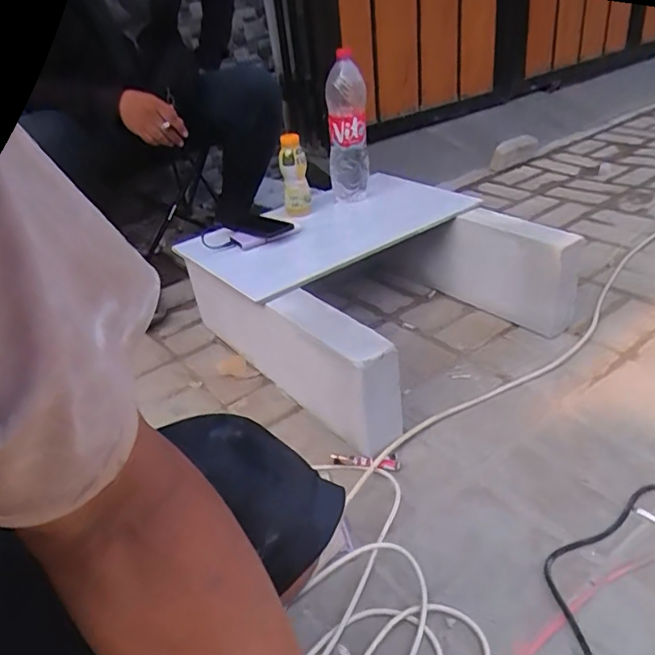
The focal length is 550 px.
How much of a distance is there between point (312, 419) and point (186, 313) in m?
0.508

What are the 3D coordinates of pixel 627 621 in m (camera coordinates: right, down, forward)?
(0.346, 0.340, 0.641)

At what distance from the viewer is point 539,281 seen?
1.099 m

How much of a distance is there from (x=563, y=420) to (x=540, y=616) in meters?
0.344

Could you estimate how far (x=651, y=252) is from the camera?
1.367m

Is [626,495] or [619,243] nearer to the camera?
[626,495]

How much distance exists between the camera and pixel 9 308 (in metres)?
0.188

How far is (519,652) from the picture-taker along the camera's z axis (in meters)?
0.629

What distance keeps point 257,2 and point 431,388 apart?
140.1cm

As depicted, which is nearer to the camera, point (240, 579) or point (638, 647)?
point (240, 579)

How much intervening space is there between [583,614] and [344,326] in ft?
1.611

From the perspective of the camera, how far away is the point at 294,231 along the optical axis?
1177 millimetres

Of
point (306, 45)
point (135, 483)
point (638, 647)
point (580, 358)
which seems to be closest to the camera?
point (135, 483)

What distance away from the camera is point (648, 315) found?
1140 mm

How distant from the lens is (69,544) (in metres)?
0.282

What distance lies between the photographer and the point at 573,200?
1721 millimetres

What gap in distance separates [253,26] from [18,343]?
182.7cm

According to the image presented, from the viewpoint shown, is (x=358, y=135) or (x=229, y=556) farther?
(x=358, y=135)

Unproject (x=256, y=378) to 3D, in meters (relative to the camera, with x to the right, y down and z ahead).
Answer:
(-0.144, 0.103, 1.117)

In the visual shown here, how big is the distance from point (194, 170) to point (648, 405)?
4.767 feet

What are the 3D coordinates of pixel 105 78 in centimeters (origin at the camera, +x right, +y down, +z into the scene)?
(-42.1, -47.2, 105.1)

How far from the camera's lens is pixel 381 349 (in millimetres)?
802

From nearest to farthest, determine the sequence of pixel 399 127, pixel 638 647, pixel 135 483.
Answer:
pixel 135 483, pixel 638 647, pixel 399 127
